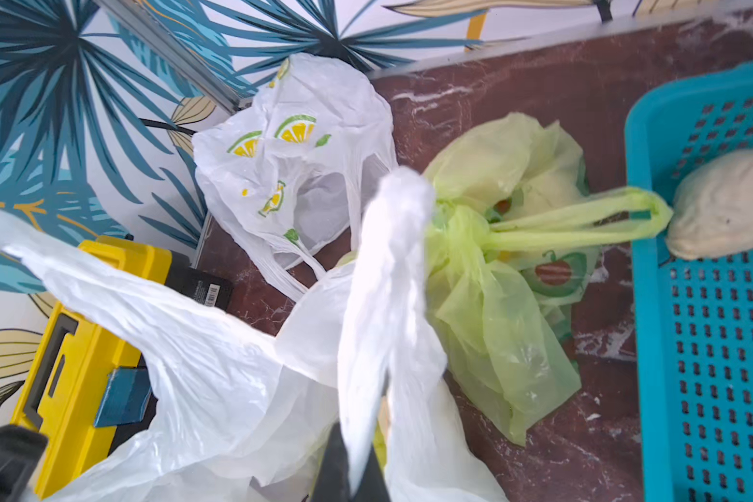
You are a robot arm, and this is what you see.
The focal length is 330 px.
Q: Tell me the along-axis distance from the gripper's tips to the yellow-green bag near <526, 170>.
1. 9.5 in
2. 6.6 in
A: 1. 9.5 in
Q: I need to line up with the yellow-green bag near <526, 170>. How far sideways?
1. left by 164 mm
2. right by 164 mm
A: 2. right by 164 mm
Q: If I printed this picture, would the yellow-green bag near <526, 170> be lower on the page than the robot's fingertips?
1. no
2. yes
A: 1. no
